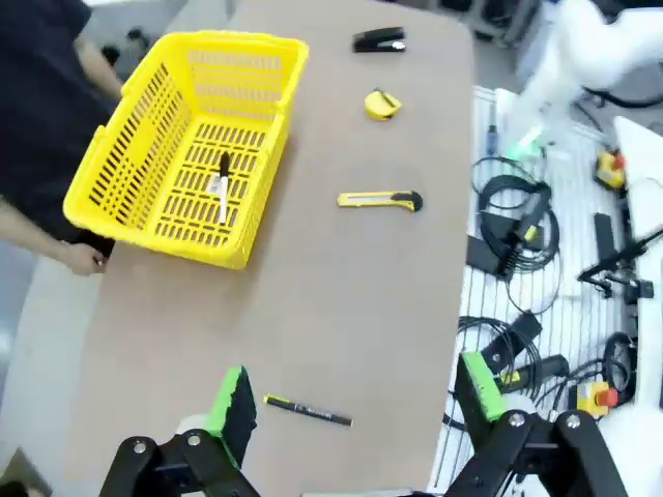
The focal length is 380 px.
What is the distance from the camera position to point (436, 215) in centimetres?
62.3

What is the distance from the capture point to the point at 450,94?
71.6 centimetres

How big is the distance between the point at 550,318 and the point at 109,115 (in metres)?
1.06

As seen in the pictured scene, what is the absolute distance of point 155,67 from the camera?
1.654ft

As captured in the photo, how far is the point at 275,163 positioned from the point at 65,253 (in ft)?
1.81

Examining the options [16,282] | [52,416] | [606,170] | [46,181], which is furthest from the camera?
[16,282]

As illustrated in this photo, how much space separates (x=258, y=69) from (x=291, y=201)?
0.23m

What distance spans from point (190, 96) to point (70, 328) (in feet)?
4.37

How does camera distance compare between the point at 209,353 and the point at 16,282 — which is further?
the point at 16,282

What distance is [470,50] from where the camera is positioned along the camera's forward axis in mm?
773

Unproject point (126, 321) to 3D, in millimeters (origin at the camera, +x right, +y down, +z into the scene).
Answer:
(-331, 115, 545)

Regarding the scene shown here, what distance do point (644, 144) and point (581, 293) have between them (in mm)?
559

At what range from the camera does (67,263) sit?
2.405 ft

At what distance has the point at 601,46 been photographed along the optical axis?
466 mm

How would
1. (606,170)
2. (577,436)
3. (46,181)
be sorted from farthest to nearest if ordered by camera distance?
(606,170)
(46,181)
(577,436)

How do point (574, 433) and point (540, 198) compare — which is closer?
point (574, 433)

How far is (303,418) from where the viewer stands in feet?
1.67

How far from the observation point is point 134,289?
56.3cm

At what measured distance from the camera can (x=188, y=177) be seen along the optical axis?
628 mm

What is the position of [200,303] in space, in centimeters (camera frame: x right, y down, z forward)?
(-20.2, 8.2, 56.1)

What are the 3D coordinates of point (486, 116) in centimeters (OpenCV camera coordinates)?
(41.1, -35.4, 88.0)

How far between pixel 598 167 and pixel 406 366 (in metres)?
0.81
